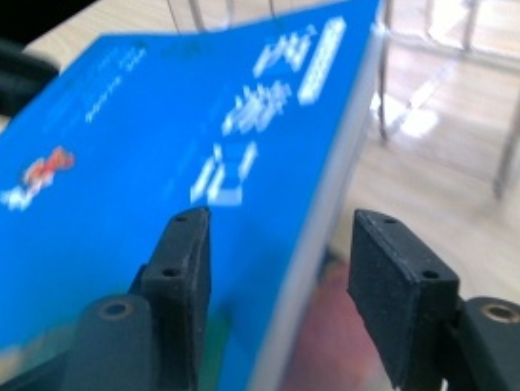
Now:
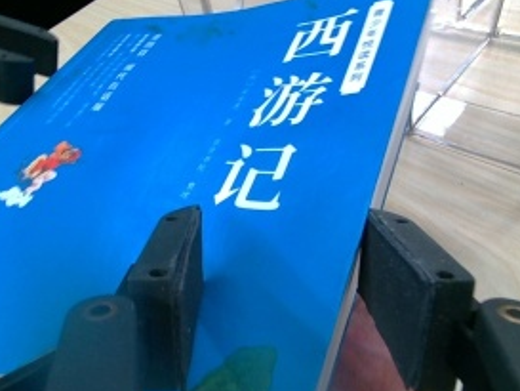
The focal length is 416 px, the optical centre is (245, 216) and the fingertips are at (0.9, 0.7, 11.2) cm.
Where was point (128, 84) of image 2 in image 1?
[117, 95]
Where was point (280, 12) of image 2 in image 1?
[252, 32]
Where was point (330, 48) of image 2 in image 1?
[292, 60]
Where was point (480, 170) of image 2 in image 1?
[442, 177]
